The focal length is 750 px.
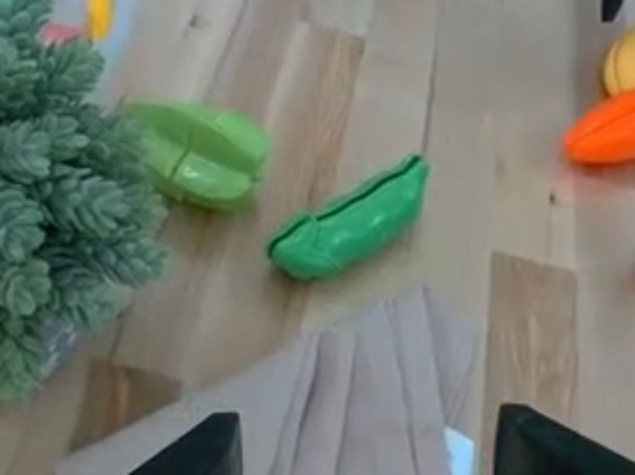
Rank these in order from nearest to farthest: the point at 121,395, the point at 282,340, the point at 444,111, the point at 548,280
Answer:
1. the point at 121,395
2. the point at 282,340
3. the point at 548,280
4. the point at 444,111

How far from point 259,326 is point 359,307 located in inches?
1.93

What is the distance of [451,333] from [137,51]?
0.241 metres

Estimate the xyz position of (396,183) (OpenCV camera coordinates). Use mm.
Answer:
(37, -25, 365)

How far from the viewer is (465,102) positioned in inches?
18.21

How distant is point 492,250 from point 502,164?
6.4 centimetres

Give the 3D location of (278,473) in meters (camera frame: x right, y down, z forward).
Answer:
(-0.014, 0.087, 0.268)

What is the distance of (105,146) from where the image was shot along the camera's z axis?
24.7cm

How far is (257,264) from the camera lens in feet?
1.173

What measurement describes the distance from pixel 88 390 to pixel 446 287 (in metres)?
0.177

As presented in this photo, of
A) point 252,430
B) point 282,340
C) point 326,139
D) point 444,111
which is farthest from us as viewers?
point 444,111

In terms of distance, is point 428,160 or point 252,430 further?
point 428,160

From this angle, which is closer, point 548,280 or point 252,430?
point 252,430

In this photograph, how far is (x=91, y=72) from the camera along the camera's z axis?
0.254 metres

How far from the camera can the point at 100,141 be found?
247 millimetres

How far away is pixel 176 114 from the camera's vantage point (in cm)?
35.1

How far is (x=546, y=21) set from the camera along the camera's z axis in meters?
0.532

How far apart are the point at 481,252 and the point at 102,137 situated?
214mm

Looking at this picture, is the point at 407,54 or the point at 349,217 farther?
the point at 407,54

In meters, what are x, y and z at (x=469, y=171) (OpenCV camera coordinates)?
(0.085, -0.036, 0.426)

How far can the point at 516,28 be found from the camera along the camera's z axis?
521 mm

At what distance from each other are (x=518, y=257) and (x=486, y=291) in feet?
0.106

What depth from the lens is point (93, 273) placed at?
0.236 m
